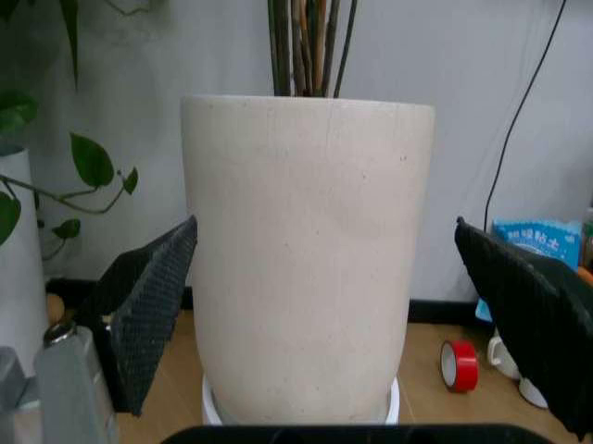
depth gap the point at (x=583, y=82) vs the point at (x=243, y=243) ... 0.438 meters
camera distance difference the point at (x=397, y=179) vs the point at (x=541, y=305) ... 0.297 meters
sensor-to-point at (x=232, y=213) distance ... 0.385 meters
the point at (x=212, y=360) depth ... 0.470 meters
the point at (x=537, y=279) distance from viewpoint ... 0.083 meters
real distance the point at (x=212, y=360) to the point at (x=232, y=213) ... 0.198 meters
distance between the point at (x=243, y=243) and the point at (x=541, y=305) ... 0.332 meters
